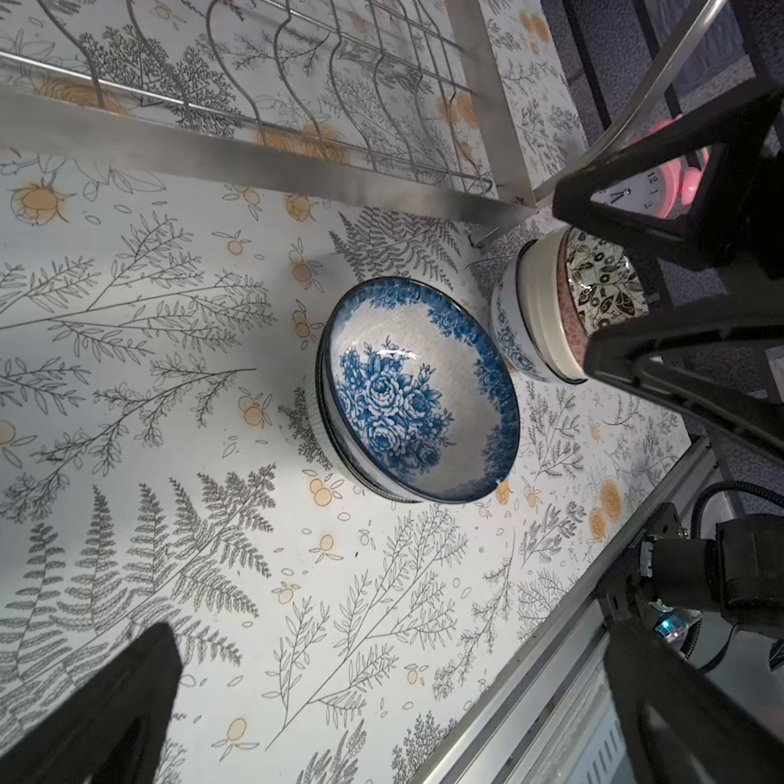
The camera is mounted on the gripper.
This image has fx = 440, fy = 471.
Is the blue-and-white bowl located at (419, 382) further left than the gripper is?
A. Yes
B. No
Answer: B. No
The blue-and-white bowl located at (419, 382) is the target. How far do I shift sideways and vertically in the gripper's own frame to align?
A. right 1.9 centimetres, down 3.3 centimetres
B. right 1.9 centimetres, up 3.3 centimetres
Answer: A. right 1.9 centimetres, down 3.3 centimetres
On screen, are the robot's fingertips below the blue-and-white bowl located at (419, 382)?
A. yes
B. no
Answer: A. yes
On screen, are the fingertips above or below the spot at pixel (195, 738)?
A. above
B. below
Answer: A. above
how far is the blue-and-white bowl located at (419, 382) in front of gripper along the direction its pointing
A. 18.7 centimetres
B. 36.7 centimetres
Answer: A. 18.7 centimetres
